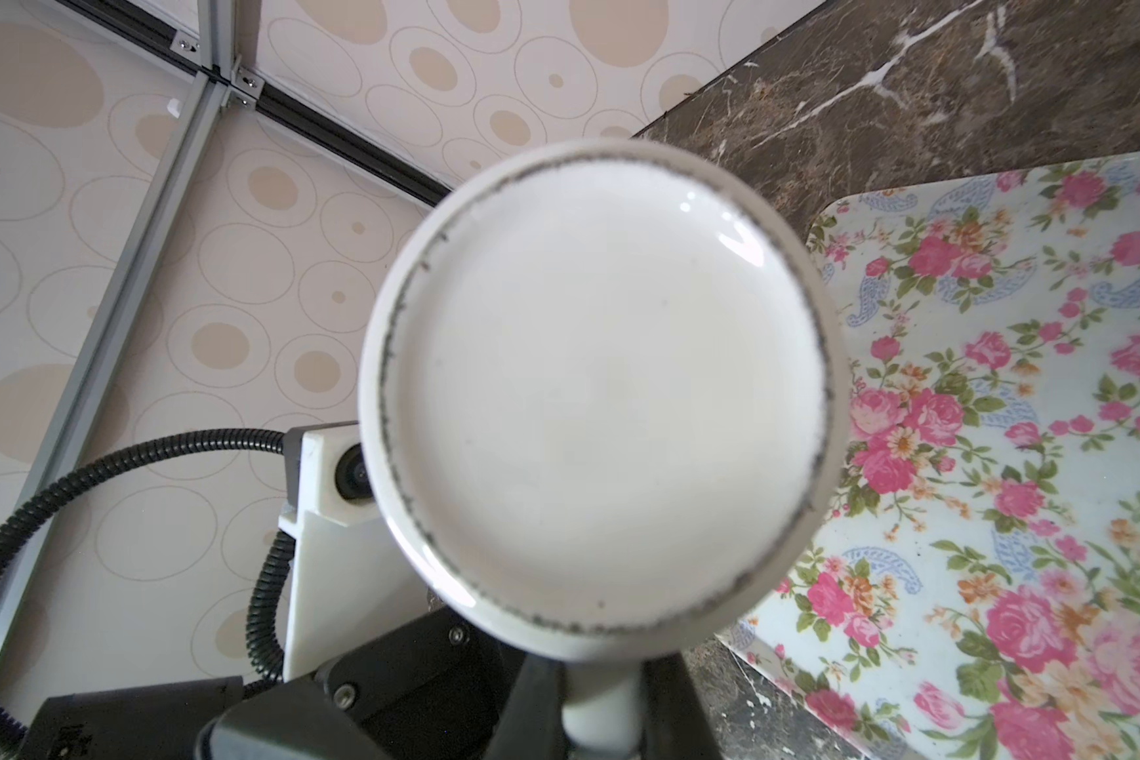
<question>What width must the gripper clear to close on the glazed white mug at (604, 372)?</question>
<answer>around 7.2 centimetres</answer>
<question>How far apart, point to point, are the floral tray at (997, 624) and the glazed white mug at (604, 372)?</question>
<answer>around 25.6 centimetres</answer>
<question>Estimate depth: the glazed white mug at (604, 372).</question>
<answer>around 6.4 centimetres</answer>
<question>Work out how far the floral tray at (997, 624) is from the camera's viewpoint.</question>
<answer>around 20.7 centimetres</answer>
